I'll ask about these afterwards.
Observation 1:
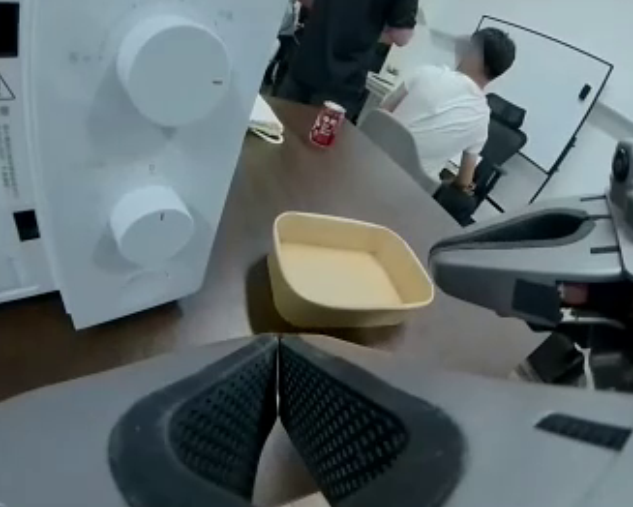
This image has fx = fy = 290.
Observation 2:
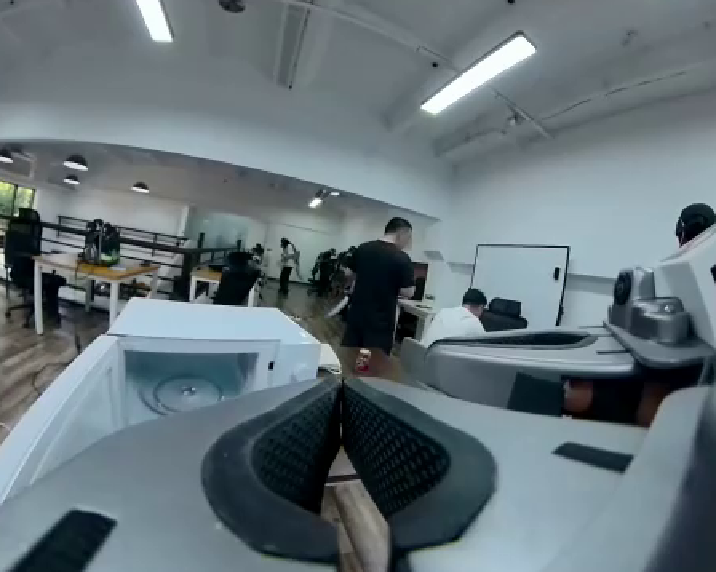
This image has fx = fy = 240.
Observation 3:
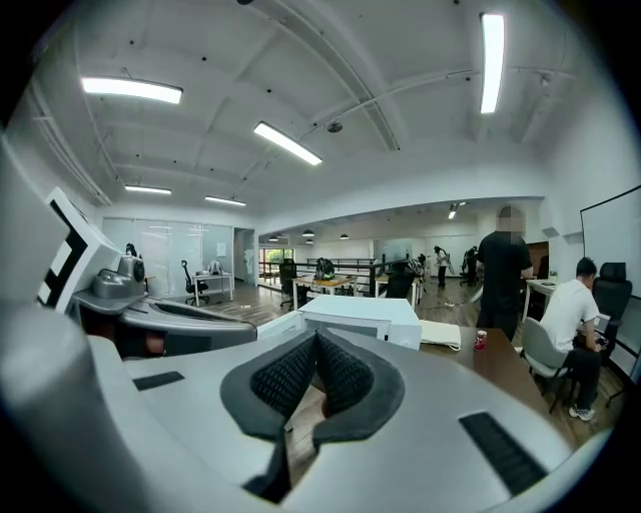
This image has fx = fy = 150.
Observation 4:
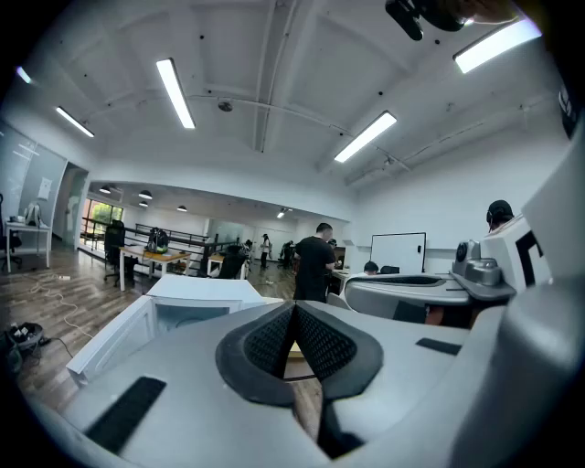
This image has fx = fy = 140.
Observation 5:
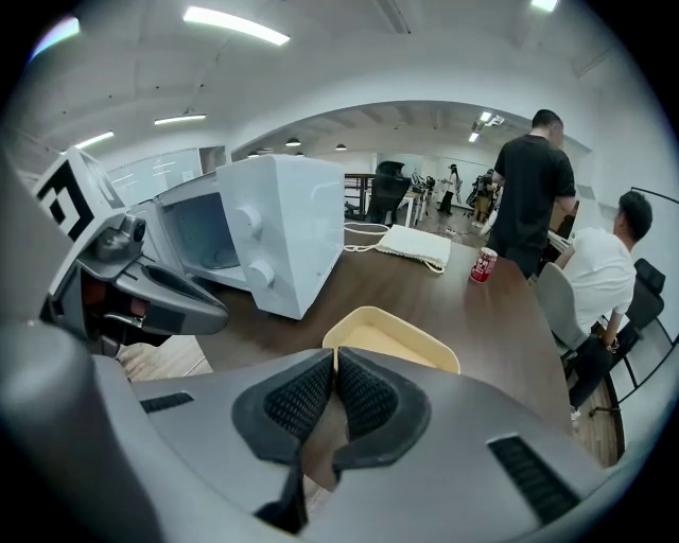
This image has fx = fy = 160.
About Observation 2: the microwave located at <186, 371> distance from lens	57.9 cm
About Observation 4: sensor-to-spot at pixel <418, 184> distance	206.6 cm
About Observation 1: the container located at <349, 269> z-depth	33.6 cm
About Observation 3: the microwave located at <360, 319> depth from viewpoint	48.9 cm
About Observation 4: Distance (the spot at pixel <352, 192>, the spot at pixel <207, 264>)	422.6 cm
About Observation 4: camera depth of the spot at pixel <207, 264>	262.0 cm
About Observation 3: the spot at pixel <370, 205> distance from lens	299.0 cm
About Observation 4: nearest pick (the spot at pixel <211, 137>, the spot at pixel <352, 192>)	the spot at pixel <211, 137>
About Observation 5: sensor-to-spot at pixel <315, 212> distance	25.1 cm
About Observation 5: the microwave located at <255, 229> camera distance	16.8 cm
